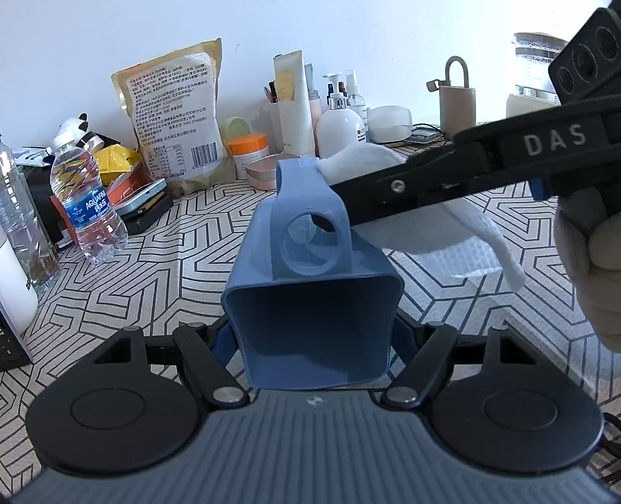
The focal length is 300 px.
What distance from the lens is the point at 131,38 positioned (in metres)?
0.359

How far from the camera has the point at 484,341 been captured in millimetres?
80

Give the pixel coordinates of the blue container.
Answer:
[314, 324]

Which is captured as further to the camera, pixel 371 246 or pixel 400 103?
pixel 400 103

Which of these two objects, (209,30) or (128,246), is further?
(209,30)

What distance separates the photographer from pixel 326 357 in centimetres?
12.5

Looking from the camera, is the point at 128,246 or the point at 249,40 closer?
the point at 128,246

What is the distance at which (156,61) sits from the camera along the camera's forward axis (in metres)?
0.321

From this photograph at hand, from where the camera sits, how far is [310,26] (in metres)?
0.451

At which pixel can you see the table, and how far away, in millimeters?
[151, 281], 244 millimeters

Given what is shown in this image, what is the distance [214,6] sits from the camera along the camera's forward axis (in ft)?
1.245

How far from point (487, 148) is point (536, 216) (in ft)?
0.859

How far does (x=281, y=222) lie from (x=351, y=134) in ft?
1.187

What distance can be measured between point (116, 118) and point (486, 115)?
0.890 metres

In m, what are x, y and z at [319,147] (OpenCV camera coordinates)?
(0.014, -0.160, 0.429)

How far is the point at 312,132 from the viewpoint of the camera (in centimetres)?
40.8

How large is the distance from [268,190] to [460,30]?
66.1 centimetres

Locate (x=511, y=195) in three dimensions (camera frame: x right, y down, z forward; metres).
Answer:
(0.244, -0.067, 0.292)

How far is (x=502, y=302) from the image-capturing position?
6.58 inches
